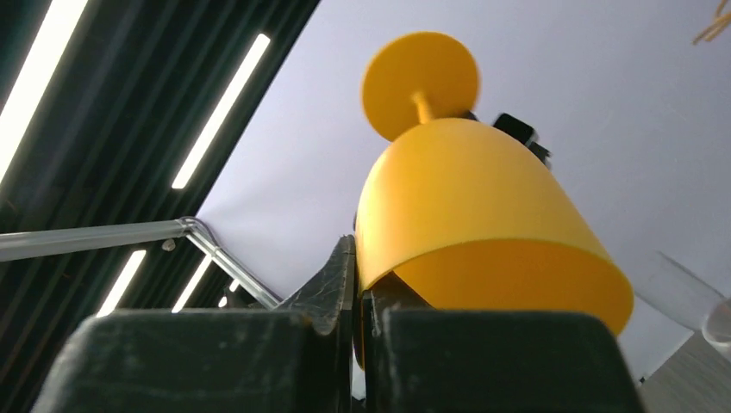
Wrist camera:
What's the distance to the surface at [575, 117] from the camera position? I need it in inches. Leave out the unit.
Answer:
27.3
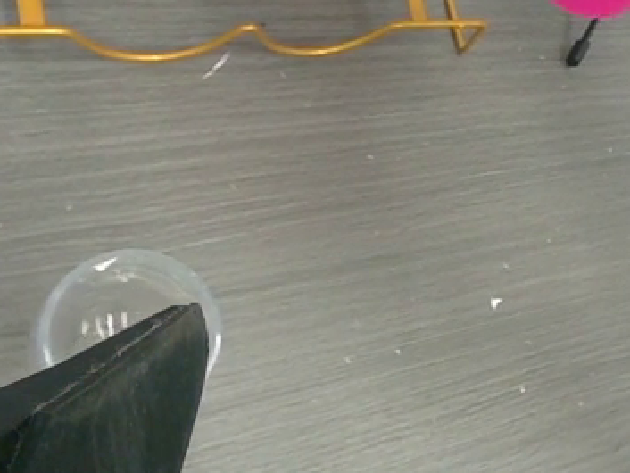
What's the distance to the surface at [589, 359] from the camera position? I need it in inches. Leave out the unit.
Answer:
21.2
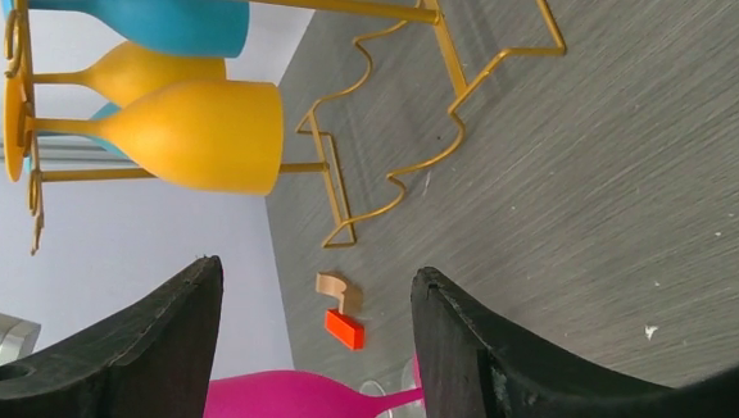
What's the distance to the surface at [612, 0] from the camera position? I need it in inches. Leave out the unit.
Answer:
13.9
